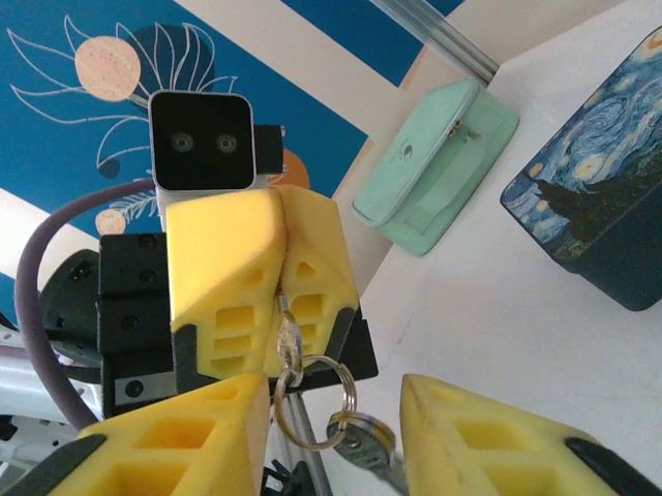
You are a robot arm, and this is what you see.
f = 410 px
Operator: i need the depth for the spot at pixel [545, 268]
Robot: That's 37.8 centimeters.
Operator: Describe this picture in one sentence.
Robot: Seen from a gripper with yellow fingers, another yellow-fingered robot gripper holds a key ring with a key above a white surface, with a mint green case and a box with a swirling starry-night design nearby.
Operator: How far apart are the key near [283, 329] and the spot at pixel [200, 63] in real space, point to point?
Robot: About 71.1 centimeters, straight-line.
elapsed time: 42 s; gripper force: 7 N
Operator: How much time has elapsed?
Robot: The elapsed time is 42 s.
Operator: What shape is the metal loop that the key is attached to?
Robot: A round ring
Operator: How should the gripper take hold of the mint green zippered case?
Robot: Grip it gently across its narrow sides so the case isn't crushed.
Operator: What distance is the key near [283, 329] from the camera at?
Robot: That's 10.9 centimeters.
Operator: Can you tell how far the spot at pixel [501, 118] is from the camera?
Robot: Depth: 56.0 centimeters.
